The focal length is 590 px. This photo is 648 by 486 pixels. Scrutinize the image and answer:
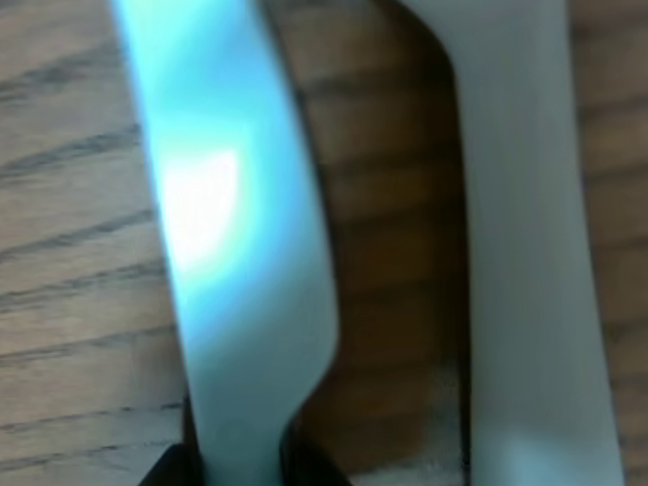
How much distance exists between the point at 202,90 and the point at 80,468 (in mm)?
68

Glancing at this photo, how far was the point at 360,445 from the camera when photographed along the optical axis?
9.5 centimetres

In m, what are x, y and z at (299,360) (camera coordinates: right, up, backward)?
(-0.004, -0.018, -0.089)

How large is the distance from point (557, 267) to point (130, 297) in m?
0.062

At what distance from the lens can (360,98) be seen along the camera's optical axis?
0.260ft

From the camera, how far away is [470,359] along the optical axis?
0.298 ft

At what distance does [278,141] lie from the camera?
7.9 cm

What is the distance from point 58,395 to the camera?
0.301ft

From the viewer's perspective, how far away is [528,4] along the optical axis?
0.075 meters

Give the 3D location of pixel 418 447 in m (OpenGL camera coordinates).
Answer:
(0.015, -0.033, -0.095)

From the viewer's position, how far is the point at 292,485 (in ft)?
0.267

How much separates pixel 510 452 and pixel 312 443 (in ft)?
0.099

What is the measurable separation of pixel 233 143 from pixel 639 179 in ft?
0.177

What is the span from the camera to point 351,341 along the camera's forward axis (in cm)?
8.9

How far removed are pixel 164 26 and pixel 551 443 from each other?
0.270 ft

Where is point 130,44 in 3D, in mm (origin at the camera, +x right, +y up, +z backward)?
(-26, 27, -76)

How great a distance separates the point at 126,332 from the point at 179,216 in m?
0.021

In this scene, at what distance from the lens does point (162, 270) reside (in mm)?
86
